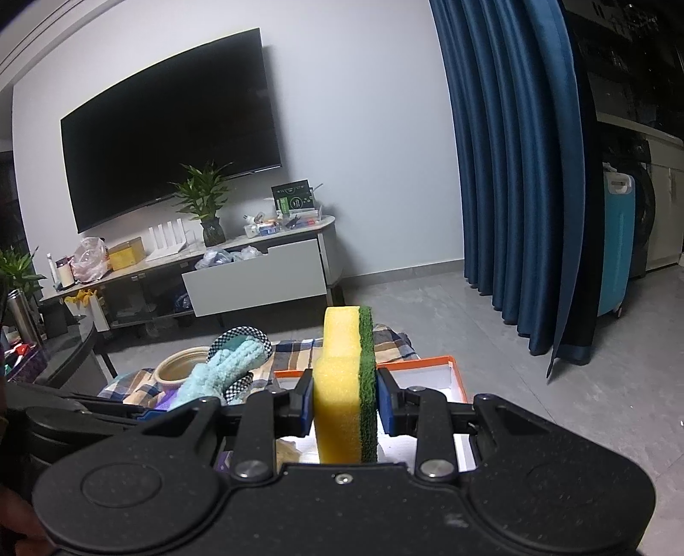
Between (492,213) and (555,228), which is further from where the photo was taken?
(492,213)

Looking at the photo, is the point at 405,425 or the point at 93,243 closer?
the point at 405,425

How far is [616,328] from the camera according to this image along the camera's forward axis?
977 millimetres

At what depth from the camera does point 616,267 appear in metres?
0.864

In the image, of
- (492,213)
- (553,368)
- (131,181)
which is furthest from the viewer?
(131,181)

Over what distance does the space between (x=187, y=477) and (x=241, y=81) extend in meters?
1.757

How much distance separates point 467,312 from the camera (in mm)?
1387

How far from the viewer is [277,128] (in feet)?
4.790

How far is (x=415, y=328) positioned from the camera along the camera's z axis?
4.379 feet

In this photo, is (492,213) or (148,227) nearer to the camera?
(492,213)

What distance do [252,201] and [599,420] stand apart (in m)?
1.793

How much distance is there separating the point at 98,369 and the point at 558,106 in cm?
154.4

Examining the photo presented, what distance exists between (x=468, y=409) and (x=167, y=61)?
200.3 centimetres

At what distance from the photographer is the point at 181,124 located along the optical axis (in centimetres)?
132.9

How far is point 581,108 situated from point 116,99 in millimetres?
2163

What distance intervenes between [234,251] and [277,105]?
2.681ft

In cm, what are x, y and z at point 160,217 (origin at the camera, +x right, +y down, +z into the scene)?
(-106.8, -47.7, 156.7)

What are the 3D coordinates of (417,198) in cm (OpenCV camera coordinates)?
(39.8, -56.0, 164.8)

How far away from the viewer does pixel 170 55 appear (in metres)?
1.206

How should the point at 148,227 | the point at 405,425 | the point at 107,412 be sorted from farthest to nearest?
1. the point at 148,227
2. the point at 107,412
3. the point at 405,425

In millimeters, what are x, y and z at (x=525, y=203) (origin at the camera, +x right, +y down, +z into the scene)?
(608, -328, 914)

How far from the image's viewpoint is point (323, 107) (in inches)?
56.23

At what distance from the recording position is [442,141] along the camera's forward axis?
150.7 centimetres
